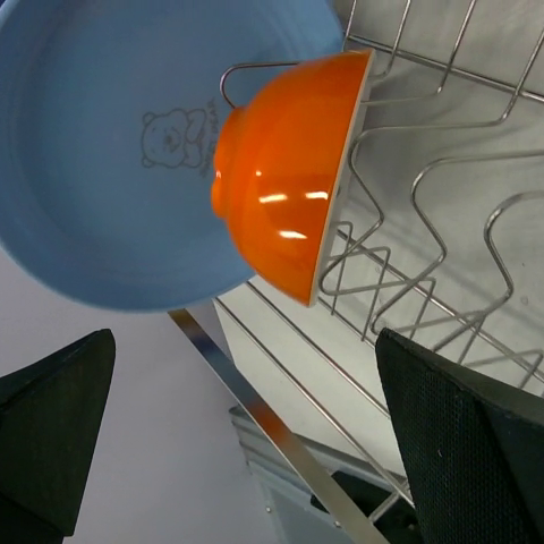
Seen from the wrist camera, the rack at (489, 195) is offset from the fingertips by 12.0 cm right.
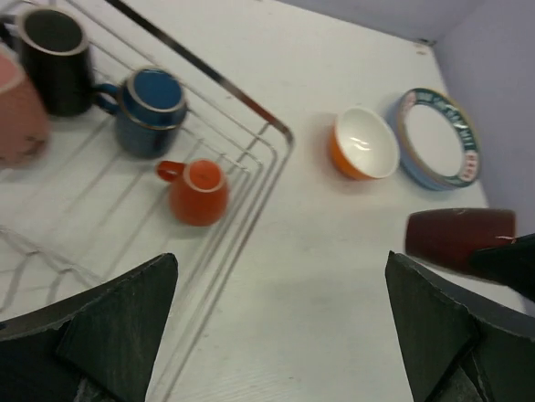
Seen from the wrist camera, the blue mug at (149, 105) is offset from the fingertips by 12.2 cm left.
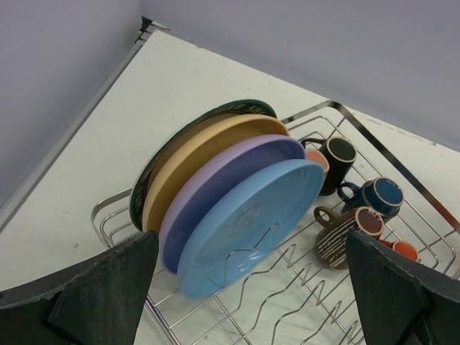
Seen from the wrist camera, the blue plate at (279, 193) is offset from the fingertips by 2.3 cm right.
